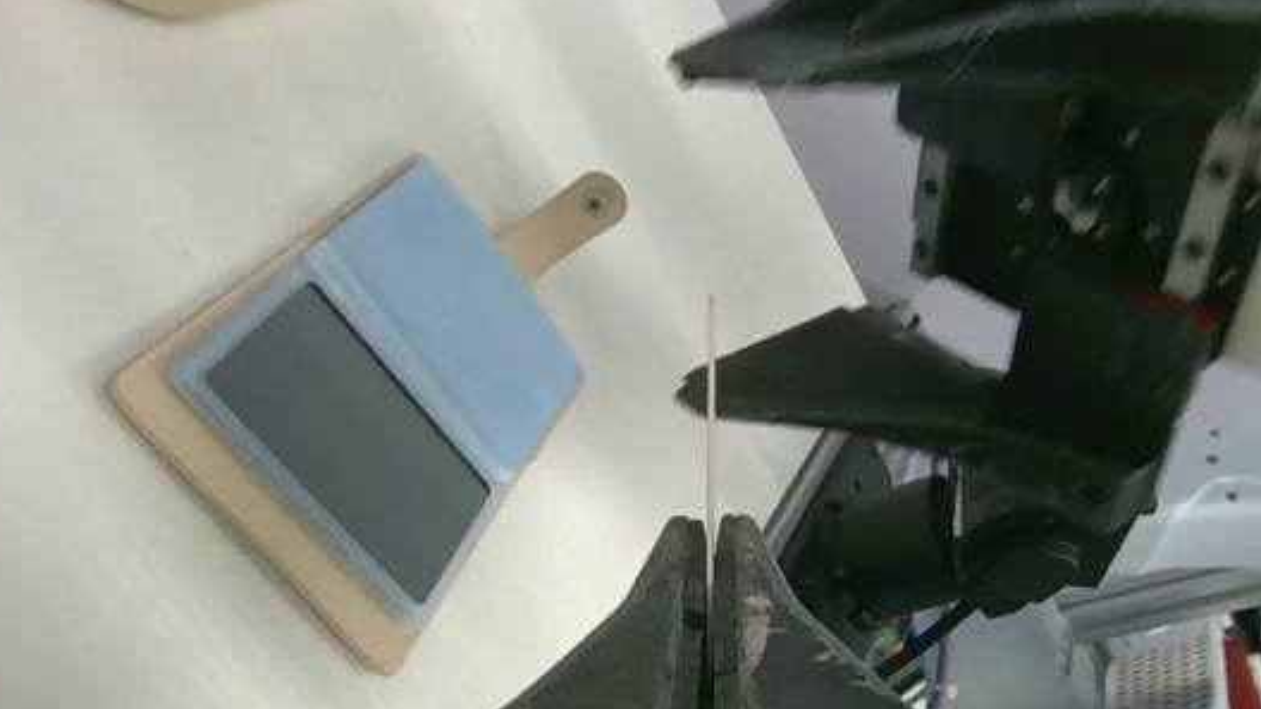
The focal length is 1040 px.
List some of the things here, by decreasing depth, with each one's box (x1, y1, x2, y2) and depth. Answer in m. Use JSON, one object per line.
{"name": "black rectangular object", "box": [205, 284, 490, 604], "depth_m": 0.282}
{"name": "black rectangular object", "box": [1001, 263, 1213, 466], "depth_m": 0.265}

